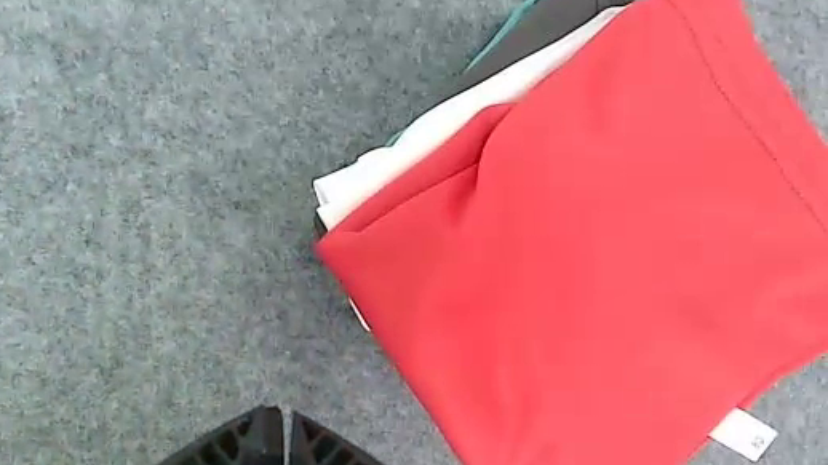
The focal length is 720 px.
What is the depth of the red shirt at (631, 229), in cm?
25.3
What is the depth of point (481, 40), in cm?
30.6
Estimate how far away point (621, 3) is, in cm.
28.5
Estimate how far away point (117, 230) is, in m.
0.259
